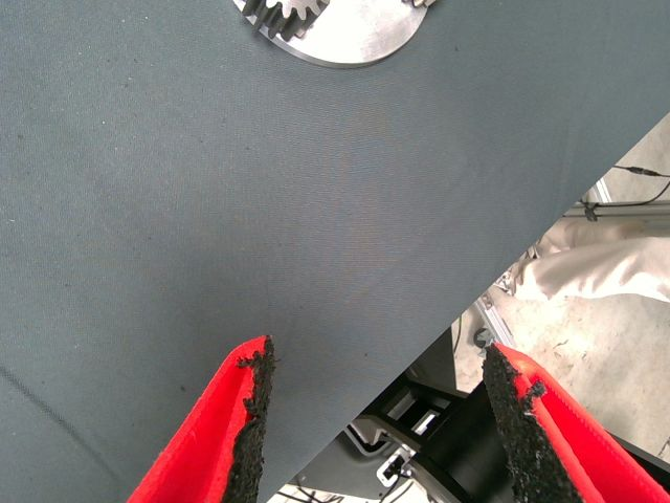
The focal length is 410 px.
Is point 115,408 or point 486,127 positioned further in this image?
point 486,127

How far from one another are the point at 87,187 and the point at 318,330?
0.457ft

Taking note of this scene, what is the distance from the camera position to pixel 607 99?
0.333 meters

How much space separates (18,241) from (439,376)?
87.0 centimetres

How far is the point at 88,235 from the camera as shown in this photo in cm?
18.7

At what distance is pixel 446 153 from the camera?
0.887 ft

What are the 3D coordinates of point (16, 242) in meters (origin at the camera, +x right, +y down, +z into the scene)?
(-0.143, -0.006, 0.176)

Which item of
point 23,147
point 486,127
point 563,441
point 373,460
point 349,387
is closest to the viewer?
point 563,441

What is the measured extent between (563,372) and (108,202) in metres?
1.644

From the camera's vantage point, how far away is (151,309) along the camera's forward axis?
0.201 metres

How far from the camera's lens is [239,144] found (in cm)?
21.4

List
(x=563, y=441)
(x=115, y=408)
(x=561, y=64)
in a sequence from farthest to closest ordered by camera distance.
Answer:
1. (x=561, y=64)
2. (x=115, y=408)
3. (x=563, y=441)

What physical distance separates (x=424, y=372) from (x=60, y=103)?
2.787 feet

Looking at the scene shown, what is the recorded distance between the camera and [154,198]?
198mm

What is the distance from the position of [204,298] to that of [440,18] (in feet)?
0.745

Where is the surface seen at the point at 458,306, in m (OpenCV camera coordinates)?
(0.080, 0.035, 0.281)

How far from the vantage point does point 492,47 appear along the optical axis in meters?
0.281

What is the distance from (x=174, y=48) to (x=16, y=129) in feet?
0.258

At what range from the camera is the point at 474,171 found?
28.1 centimetres

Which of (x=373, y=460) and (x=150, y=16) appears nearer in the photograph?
(x=150, y=16)

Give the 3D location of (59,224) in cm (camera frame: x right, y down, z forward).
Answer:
(-12.8, -1.4, 18.2)

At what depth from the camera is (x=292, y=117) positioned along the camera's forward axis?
8.88 inches

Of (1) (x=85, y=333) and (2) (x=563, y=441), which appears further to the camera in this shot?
(1) (x=85, y=333)
